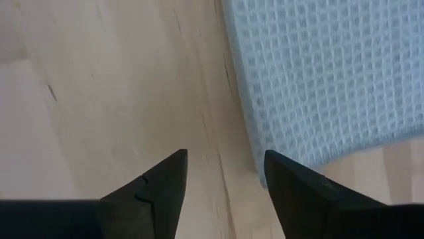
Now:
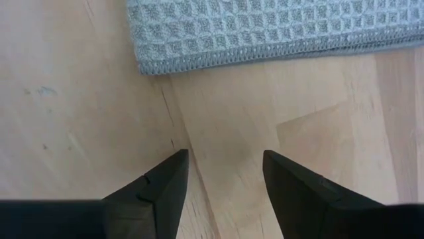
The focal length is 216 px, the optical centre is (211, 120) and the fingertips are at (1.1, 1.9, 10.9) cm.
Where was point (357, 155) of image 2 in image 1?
[357, 182]
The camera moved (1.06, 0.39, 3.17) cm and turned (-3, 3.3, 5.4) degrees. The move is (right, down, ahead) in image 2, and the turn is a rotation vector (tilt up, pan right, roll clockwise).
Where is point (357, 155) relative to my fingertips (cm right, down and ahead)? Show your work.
Match in image 1: (357, 182)
Lens distortion: small
Without the rotation = (357, 182) rotated by (3, -3.3, -5.4) degrees = (342, 155)
Disparity in x = 342 - 357 = -15 px
Pixels from centre = 342 - 211 = 131 px
Depth = (focal length * move right - pixels from centre * move ahead) / disparity = (216 * 1.06 - 131 * 3.17) / (-15) = (228.96 - 415.27) / (-15) = -186.31 / (-15) = 12.4 cm
Right of the camera = (x - centre x) * depth / focal length = (357 - 211) * 12.4 / 216 = 8.4 cm
Down from the camera = (y - centre y) * depth / focal length = (155 - 120) * 12.4 / 216 = 2.0 cm
Offset = (right, down, depth) - fingertips = (8.4, 2.0, 12.4) - (1.1, 1.9, 10.9) = (7.3, 0.1, 1.5) cm
Between the fingers? no
